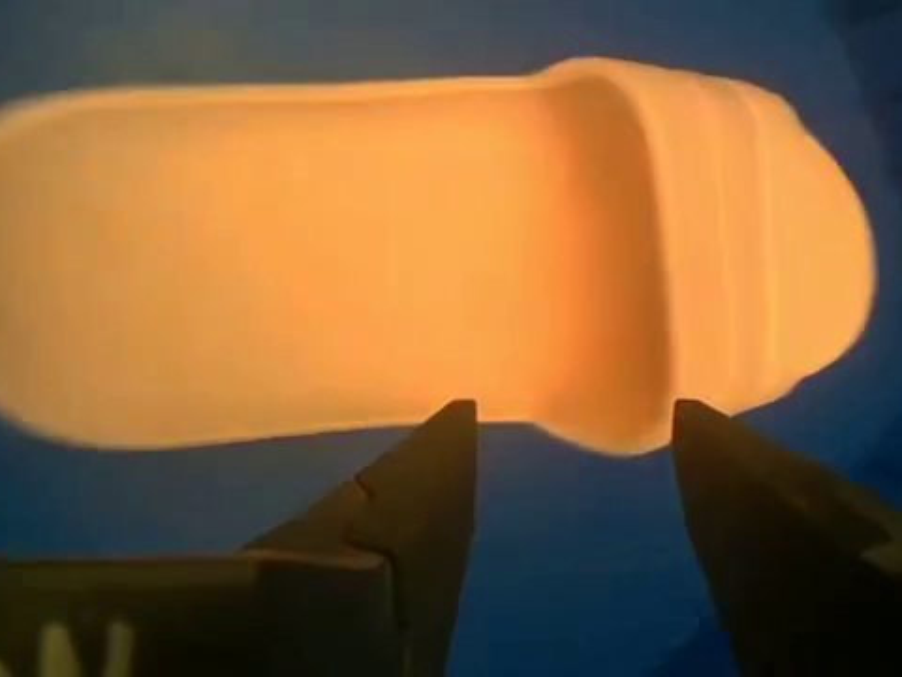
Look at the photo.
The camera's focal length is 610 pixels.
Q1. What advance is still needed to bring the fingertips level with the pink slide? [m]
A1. 0.067 meters forward.

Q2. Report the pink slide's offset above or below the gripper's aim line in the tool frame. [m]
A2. Shift 0.016 meters up to line up.

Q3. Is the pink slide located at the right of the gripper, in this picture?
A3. no

